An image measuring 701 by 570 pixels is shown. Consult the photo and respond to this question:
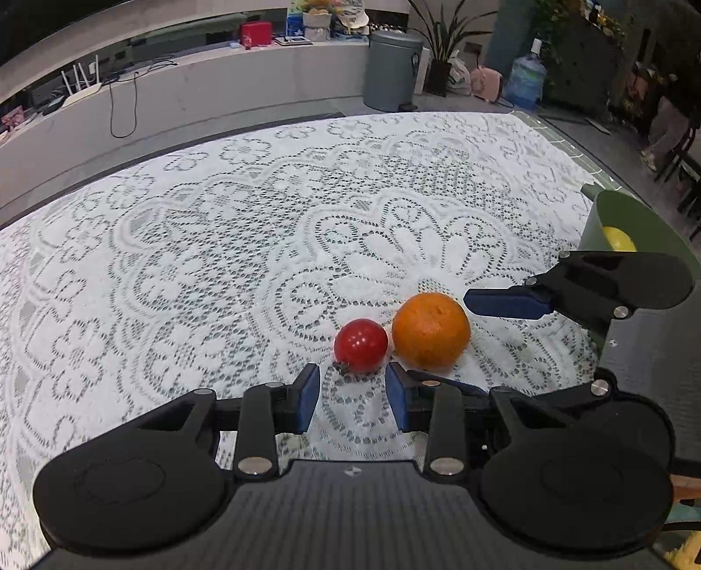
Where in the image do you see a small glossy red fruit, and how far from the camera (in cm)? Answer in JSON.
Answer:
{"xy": [360, 344], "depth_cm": 18.1}

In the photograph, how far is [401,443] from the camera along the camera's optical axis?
0.17 metres

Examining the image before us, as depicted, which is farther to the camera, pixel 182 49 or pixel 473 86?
pixel 473 86

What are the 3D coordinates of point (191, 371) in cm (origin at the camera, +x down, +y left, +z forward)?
(4.9, 10.0, 18.3)

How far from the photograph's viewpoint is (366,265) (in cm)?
24.8

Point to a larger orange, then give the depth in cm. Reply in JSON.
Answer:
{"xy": [430, 330], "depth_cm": 17.7}

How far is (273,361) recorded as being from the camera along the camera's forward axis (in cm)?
19.3

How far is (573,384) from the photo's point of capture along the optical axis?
7.81 inches

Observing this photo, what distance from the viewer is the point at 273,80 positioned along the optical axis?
4.163 ft

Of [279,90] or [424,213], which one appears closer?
[424,213]

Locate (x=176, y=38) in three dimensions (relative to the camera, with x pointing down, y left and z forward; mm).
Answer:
(-1263, 872, 1074)

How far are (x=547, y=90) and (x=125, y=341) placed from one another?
2976mm

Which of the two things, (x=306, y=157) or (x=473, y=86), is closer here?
(x=306, y=157)

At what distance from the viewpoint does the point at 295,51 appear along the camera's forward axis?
3.926ft

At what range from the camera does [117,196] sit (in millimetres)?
281

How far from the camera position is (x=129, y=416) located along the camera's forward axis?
0.516 feet

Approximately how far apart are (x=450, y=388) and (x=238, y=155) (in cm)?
33.9

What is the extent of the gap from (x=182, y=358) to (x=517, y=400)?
188 mm

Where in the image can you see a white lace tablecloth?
(197, 245)

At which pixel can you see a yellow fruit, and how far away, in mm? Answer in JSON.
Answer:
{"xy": [618, 238], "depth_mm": 217}

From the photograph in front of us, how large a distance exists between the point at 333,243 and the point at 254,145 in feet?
0.62

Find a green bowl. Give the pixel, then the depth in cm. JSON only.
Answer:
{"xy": [614, 214], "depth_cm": 24.2}
